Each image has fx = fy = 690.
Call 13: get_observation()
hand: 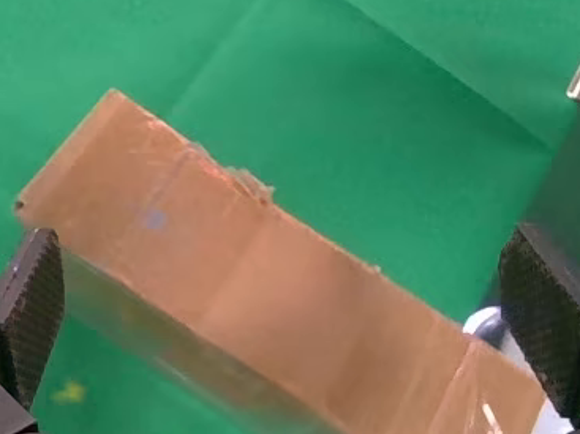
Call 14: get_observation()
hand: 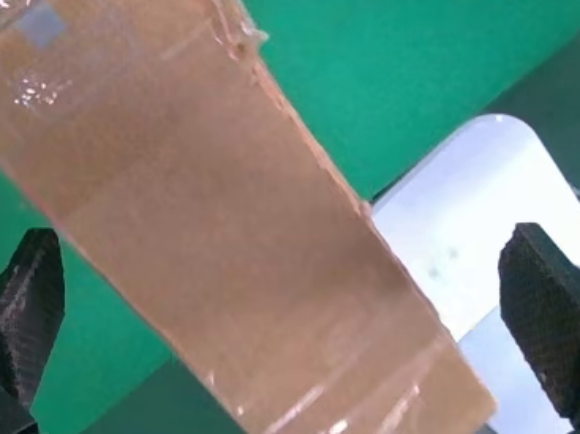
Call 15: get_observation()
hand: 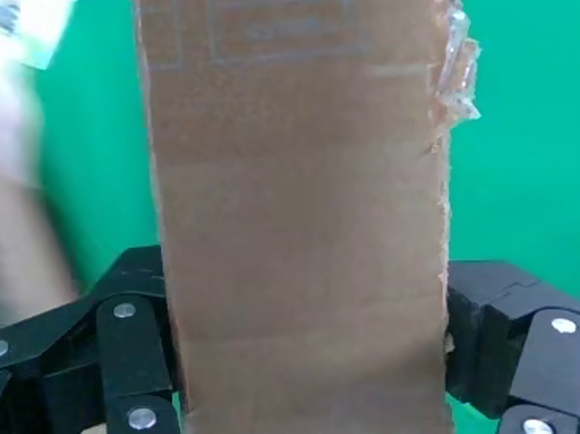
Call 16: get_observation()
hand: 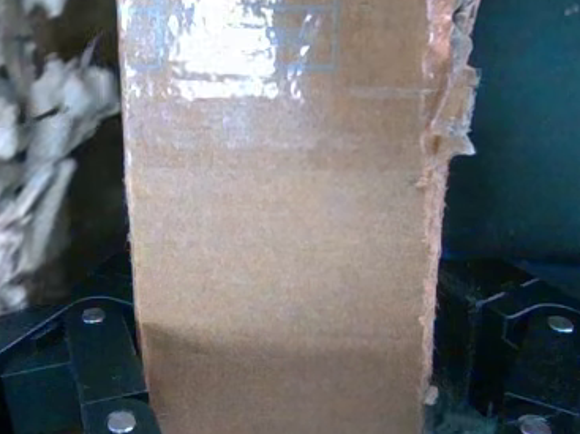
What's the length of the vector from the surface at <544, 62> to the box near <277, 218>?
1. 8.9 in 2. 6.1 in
1
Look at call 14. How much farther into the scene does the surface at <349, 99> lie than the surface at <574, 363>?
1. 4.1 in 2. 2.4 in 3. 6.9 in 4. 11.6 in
4
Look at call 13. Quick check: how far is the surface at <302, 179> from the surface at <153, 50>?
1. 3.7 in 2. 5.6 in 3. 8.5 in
2
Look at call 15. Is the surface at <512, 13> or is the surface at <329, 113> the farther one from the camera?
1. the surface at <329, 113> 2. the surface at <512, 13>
2
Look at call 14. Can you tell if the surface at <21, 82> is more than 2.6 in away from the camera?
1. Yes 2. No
1
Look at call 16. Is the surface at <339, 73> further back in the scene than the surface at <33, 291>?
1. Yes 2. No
2
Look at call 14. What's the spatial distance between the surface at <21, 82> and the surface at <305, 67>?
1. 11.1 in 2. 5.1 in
1
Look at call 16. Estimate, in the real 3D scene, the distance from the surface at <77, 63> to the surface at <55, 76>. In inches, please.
0.2 in.
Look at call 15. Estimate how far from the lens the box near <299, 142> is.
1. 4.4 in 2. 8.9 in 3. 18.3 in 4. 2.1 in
1
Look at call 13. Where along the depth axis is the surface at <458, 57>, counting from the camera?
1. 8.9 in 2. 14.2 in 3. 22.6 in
3
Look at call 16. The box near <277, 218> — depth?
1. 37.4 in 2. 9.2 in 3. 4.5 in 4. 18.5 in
3
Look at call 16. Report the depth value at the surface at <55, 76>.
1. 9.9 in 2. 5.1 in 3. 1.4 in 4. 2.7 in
2
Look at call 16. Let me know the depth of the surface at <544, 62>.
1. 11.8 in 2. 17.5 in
1
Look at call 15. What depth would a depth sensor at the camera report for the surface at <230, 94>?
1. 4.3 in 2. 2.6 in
1
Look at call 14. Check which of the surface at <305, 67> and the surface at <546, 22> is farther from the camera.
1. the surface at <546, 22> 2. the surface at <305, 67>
1
